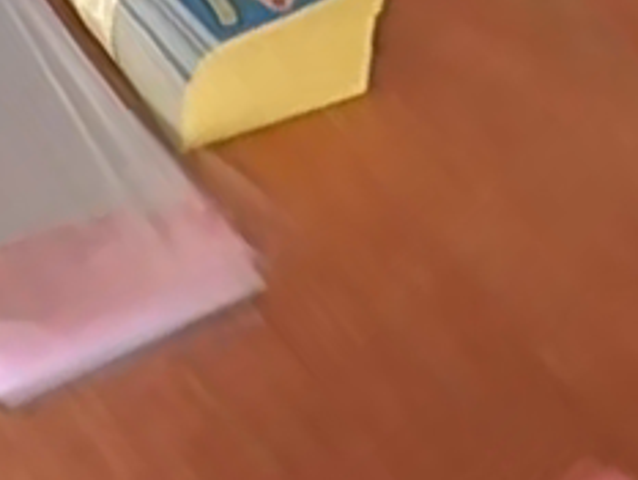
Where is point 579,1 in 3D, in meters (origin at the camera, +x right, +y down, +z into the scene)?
(0.081, -0.074, 0.511)

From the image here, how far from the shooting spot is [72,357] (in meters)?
0.396

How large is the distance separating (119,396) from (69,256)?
0.041m

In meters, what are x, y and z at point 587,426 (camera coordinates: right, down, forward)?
(0.066, 0.046, 0.410)

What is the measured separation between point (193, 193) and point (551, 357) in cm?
10.2

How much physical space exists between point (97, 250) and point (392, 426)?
0.087 metres

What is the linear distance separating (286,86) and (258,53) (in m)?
0.013

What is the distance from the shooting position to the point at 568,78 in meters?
0.488

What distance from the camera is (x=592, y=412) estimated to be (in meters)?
0.414

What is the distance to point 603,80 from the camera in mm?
489

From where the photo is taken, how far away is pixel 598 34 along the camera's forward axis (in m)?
0.501

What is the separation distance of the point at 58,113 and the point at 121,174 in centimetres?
3.2

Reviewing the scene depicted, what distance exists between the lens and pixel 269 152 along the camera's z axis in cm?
45.7

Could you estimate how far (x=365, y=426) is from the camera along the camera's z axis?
1.308 feet

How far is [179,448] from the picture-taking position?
39.0 centimetres

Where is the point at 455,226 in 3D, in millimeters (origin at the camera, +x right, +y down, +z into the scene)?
(37, -4, 445)

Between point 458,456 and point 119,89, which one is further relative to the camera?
point 119,89

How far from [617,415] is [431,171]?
87 millimetres

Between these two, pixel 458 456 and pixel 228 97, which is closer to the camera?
pixel 458 456

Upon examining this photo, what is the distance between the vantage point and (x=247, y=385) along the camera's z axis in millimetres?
403
